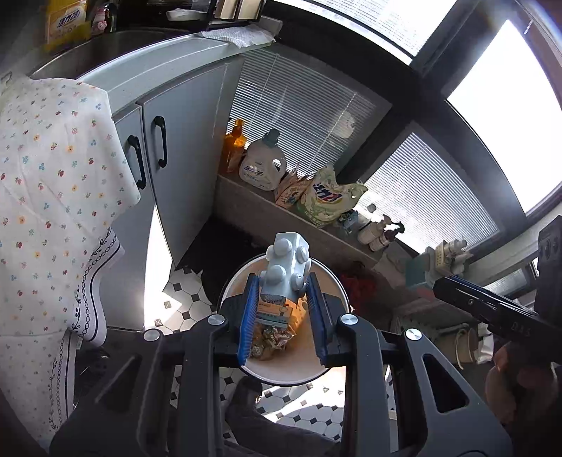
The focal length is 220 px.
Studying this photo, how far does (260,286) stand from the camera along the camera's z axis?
120mm

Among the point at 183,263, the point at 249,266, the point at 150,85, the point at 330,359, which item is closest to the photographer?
the point at 330,359

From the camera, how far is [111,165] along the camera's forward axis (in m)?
0.200

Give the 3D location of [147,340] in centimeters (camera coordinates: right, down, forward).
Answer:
(-5.2, 4.5, 6.3)

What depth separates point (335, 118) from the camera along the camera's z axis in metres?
0.630

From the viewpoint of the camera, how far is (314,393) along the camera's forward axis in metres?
0.851

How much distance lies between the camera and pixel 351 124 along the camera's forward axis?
624mm

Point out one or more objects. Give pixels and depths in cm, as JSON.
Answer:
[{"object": "blister pack", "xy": [286, 264], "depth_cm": 12.1}]

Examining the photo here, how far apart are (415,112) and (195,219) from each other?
0.876 meters

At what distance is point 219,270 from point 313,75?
91.9cm

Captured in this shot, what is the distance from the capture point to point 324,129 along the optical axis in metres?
0.673

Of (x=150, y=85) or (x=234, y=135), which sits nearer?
(x=150, y=85)

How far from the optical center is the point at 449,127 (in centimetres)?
46.0

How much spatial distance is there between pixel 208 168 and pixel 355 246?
0.667 meters

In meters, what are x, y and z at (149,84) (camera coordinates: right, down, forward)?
(-0.176, -0.187, 0.204)

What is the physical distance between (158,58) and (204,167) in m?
0.435

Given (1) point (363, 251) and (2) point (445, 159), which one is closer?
(2) point (445, 159)

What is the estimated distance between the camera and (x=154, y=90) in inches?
9.85
